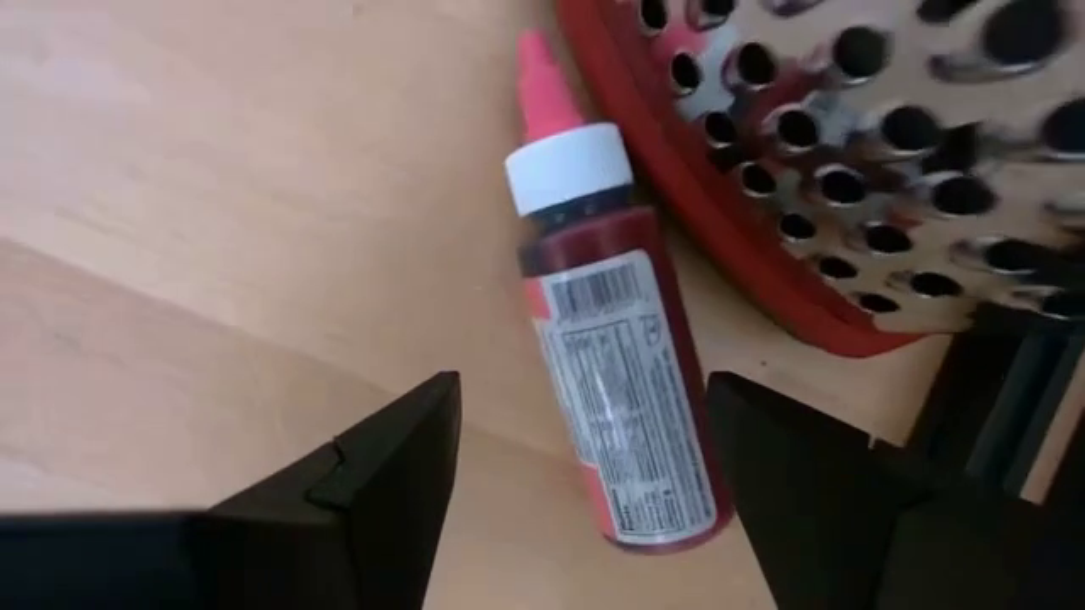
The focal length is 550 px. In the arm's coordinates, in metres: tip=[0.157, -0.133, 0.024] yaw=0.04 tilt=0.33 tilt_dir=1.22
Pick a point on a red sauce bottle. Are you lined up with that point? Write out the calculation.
Red sauce bottle: pixel (614, 399)
Spot straight below the gripper: (582, 384)
Error right in the picture ~ 0.006 m
Error up in the picture ~ -0.002 m
Picture right, in the arm's axes = (cos(yaw), sin(yaw)) = (cos(0.04), sin(0.04)) = (0.999, 0.040)
Picture up, in the arm's axes = (-sin(yaw), cos(yaw)) = (-0.040, 0.999)
Move = error right * picture right + error up * picture up = 0.006 * (0.999, 0.040) + (-0.002) * (-0.040, 0.999) = (0.006, -0.002) m
New position = tip + move = (0.157, -0.133) + (0.006, -0.002) = (0.163, -0.135) m
Length of the move = sqrt(0.006**2 + (-0.002)**2) = 0.006 m
Lined up (within 0.02 m)? 0.006 < 0.02, so yes
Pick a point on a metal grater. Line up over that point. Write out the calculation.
Metal grater: pixel (848, 153)
Spot straight below the gripper: (582, 384)
Error right in the picture ~ 0.040 m
Error up in the picture ~ 0.045 m
Picture right, in the arm's axes = (cos(yaw), sin(yaw)) = (cos(0.04), sin(0.04)) = (0.999, 0.040)
Picture up, in the arm's axes = (-sin(yaw), cos(yaw)) = (-0.040, 0.999)
Move = error right * picture right + error up * picture up = 0.040 * (0.999, 0.040) + 0.045 * (-0.040, 0.999) = (0.038, 0.047) m
New position = tip + move = (0.157, -0.133) + (0.038, 0.047) = (0.195, -0.086) m
Length of the move = sqrt(0.038**2 + 0.047**2) = 0.060 m
Lined up before the move (within 0.02 m)? 0.060 >= 0.02, so no
